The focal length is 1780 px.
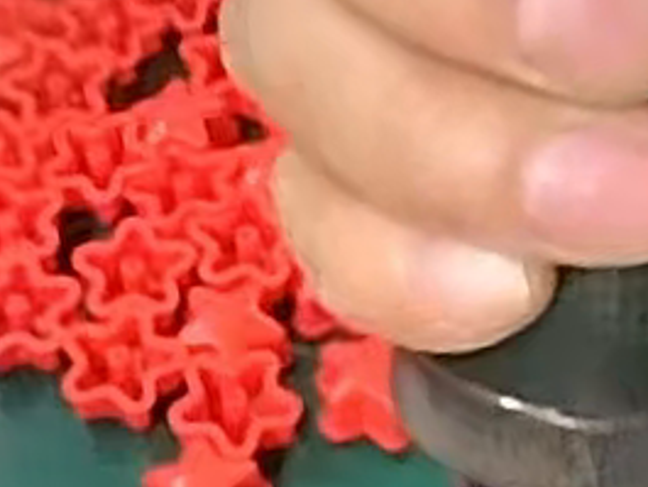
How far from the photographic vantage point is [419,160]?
150mm

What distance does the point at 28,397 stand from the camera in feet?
1.244

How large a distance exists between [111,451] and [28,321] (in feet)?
0.111

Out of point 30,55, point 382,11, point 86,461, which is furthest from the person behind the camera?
point 30,55

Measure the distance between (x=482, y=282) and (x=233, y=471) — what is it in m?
0.205

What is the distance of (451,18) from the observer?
144 millimetres

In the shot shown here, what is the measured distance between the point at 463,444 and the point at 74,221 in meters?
0.240

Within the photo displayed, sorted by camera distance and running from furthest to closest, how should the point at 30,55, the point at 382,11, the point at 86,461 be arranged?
1. the point at 30,55
2. the point at 86,461
3. the point at 382,11

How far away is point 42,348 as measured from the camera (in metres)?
0.375

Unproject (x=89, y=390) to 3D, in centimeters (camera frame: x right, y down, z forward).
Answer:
(-4.9, 3.0, 36.7)

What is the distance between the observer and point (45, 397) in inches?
14.91

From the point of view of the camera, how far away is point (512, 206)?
5.88 inches

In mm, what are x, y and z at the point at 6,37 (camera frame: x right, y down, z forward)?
(-76, -49, 424)

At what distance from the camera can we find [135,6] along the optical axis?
1.420 ft

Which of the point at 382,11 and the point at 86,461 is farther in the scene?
the point at 86,461

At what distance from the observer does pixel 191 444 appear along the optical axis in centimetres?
35.8

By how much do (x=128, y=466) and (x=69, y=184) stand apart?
0.070m

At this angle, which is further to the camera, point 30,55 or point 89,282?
point 30,55

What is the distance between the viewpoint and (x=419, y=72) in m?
0.147

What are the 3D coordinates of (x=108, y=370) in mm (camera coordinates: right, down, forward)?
(-45, 27, 372)

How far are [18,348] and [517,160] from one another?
24.4 cm

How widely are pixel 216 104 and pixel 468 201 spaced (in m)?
0.270

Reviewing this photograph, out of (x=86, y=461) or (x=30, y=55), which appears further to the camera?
(x=30, y=55)
